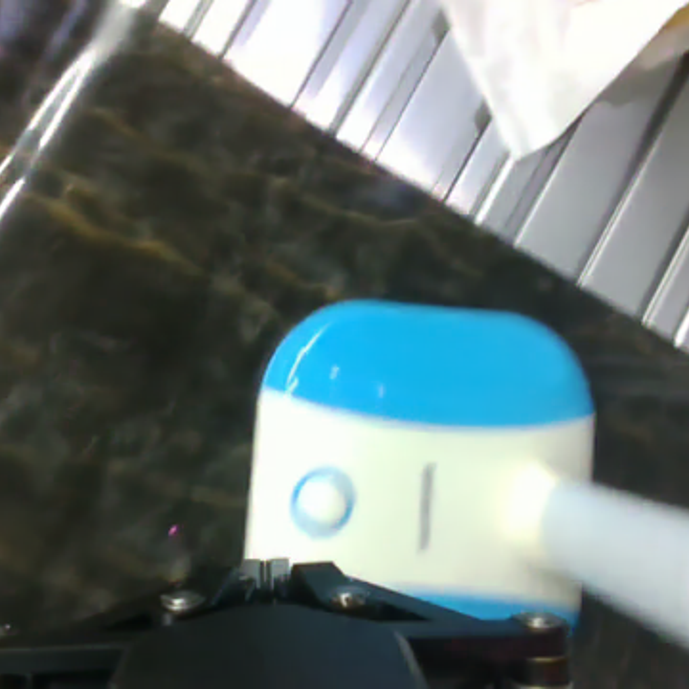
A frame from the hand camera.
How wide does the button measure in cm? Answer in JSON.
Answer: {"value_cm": 2.9}
